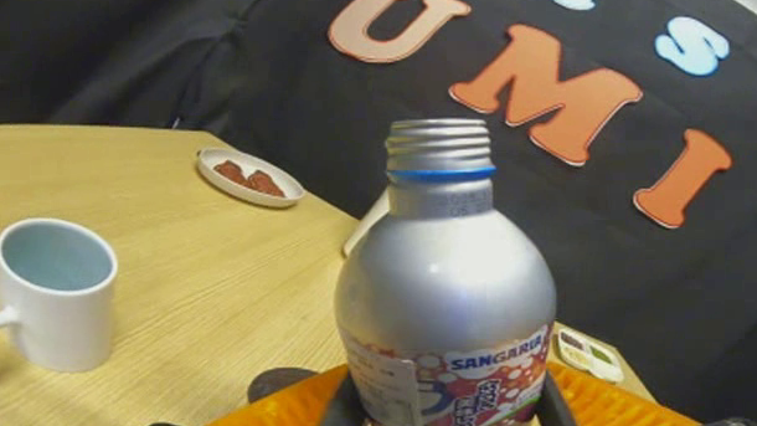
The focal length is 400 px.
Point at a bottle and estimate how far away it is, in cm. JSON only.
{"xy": [446, 280], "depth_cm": 10.0}
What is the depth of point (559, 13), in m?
0.85
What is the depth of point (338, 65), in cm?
96.2
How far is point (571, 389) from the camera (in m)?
0.12
